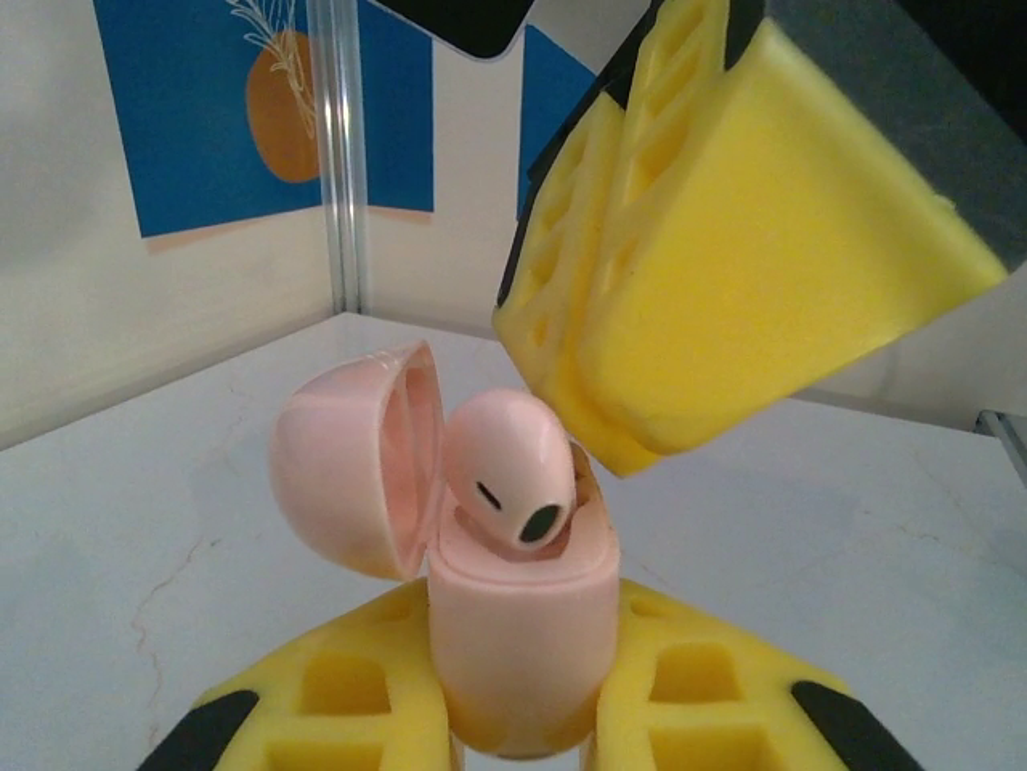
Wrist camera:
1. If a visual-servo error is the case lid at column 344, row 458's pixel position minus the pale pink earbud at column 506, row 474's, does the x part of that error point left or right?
Left
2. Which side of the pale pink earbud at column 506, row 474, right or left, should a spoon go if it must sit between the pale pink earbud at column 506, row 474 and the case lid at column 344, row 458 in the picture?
Left
